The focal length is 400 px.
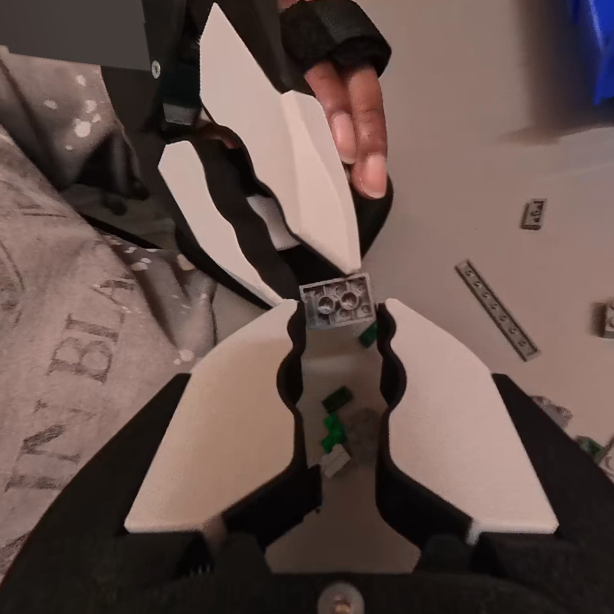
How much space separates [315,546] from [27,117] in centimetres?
36.0

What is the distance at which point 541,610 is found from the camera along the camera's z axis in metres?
0.044

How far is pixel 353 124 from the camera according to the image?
0.145m

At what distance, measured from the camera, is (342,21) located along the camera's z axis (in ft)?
0.437

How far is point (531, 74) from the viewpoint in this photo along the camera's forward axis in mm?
240

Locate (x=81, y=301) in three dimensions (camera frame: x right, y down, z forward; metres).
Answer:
(-0.132, -0.002, 0.250)

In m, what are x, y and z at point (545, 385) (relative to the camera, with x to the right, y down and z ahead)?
(0.109, 0.036, 0.168)

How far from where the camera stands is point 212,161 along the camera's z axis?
16.0 cm

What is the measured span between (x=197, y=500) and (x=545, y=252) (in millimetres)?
197

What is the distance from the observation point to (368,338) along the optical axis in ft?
0.720

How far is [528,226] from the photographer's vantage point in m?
0.200

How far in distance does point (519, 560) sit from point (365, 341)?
0.168 m

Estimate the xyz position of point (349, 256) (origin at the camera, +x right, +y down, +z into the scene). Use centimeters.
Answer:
(1.4, -1.5, 12.6)

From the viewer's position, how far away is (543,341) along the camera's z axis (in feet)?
0.577

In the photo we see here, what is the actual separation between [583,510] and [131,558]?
0.071 m

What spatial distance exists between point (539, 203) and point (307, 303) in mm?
147

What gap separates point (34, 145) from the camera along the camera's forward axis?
1.113 ft
